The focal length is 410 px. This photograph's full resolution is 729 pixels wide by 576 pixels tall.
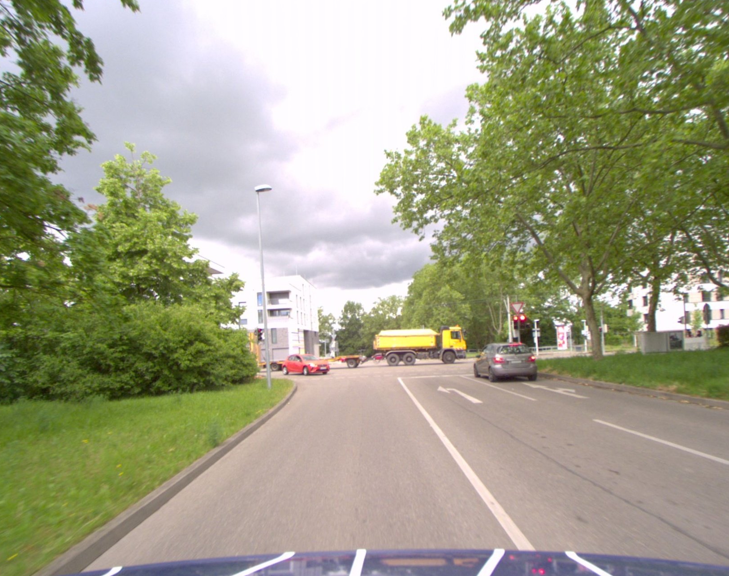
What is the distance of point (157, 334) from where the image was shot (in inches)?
550

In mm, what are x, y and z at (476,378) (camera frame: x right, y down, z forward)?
(5236, 4220, 18721)

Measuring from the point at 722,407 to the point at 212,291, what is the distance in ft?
71.3

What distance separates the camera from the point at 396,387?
16404mm

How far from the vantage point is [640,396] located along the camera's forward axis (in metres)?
10.8

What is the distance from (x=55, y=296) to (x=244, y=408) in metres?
5.37

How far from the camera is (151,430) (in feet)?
24.8

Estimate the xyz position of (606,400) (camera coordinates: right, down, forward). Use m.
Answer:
(6.59, 3.05, 10.79)

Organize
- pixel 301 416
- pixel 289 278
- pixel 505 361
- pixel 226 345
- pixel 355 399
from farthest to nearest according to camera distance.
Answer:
pixel 289 278 → pixel 226 345 → pixel 505 361 → pixel 355 399 → pixel 301 416

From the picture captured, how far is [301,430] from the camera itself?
8.29 m

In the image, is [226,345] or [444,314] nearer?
[226,345]

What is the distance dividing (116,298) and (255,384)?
9370mm

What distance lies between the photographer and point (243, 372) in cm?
1881

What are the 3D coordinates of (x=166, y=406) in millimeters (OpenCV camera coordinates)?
(-5520, 3286, 10995)

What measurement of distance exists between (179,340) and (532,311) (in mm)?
70757

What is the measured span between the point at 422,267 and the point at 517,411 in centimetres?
6168

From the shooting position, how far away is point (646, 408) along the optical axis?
942cm

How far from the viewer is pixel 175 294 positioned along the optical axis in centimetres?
2044

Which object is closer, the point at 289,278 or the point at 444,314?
the point at 444,314

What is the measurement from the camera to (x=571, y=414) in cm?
899

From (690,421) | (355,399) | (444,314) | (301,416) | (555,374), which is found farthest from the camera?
(444,314)

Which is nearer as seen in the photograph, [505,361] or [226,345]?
[505,361]

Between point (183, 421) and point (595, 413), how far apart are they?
919cm
